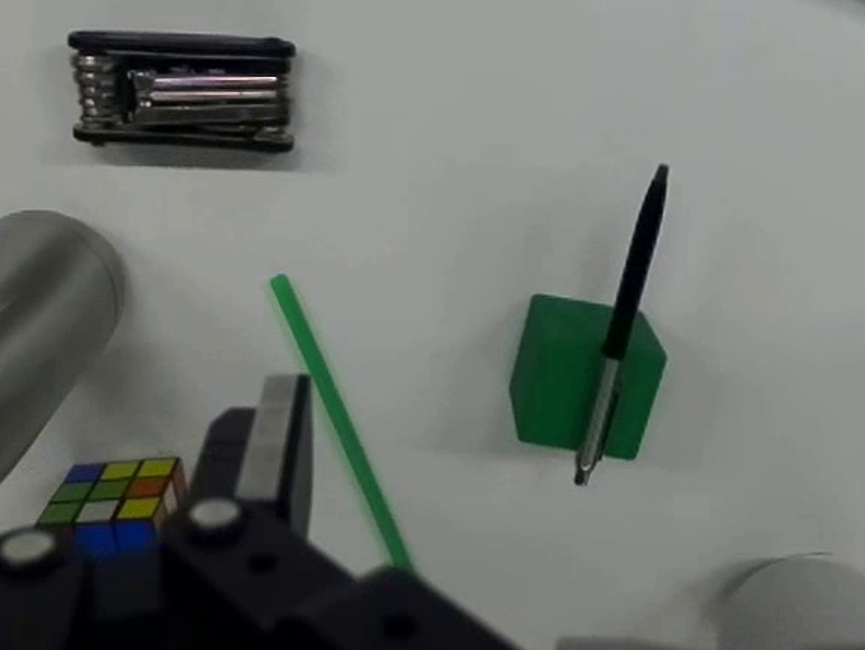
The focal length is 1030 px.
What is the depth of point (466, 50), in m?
0.419
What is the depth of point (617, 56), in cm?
41.7
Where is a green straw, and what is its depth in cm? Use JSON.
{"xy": [281, 281], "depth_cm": 45.6}
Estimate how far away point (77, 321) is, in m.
0.405
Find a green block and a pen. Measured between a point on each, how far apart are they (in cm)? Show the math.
Green block: pixel (555, 371), depth: about 41.3 cm
Pen: pixel (656, 195), depth: about 38.0 cm
Gap in the image plane: about 7.4 cm
Depth gap = 41.3 - 38.0 = 3.3 cm
Straight-line distance = sqrt(gap in the image plane^2 + depth gap^2) = sqrt(7.4^2 + 3.3^2) = 8.1 cm
